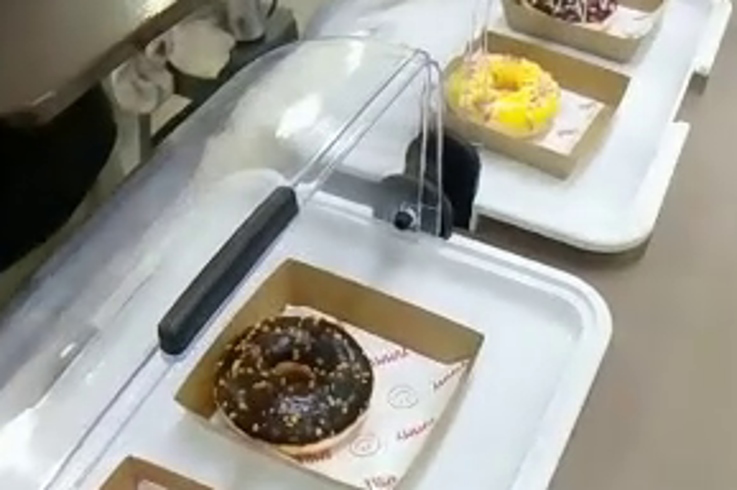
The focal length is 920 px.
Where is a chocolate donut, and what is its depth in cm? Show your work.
Position in the image: (291, 389)
Opposite edges: (229, 348), (364, 415)
Span in pixels = √((364 - 229)² + (415 - 348)²) = 151 px
Real span ≈ 8.8 cm
Distance = focal length · real span / span in pixels = 920 · 8.8 / 151 = 53.6 cm
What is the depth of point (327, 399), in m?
0.521
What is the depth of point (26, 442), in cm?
30.4
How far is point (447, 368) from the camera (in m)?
0.573
